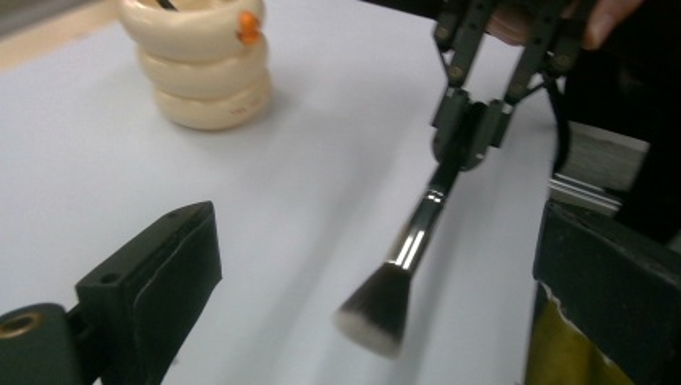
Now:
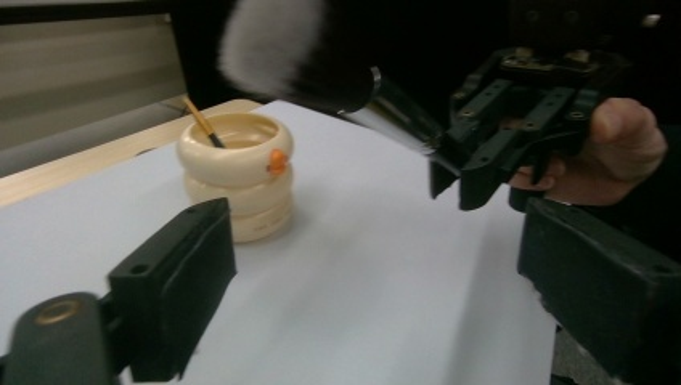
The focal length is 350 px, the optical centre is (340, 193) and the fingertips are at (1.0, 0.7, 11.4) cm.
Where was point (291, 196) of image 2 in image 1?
[268, 75]
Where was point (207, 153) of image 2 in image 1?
[161, 19]
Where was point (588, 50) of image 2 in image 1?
out of view
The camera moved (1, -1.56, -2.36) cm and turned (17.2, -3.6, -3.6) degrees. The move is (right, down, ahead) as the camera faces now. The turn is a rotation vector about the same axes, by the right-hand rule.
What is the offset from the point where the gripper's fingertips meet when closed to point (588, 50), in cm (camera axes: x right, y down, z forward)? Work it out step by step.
Match in image 1: out of view, so can't triangulate
Estimated depth ≈ 18.5 cm
Right of the camera ≈ 13.3 cm
Down from the camera ≈ -7.6 cm
Offset = (right, down, depth) - fingertips = (13.3, -7.6, 18.5) - (1.0, 0.7, 11.4) = (12.3, -8.3, 7.1) cm
Would the fingertips close on that exact spot? no
